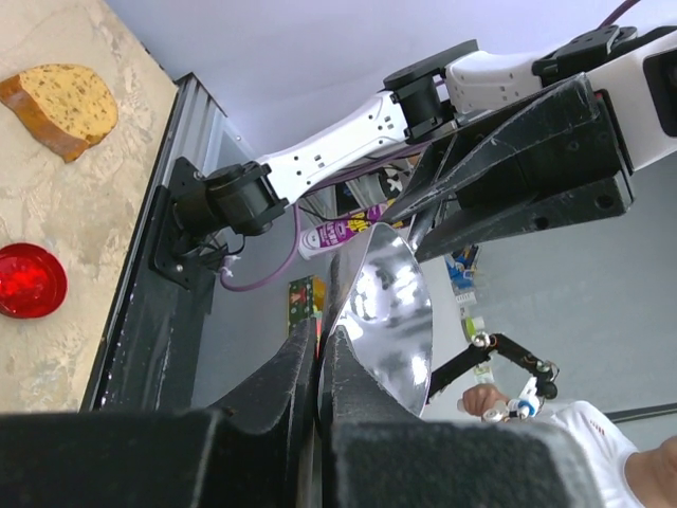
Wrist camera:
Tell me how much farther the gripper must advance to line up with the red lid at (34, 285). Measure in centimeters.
About 14.1 centimeters
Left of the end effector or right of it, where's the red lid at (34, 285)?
Left
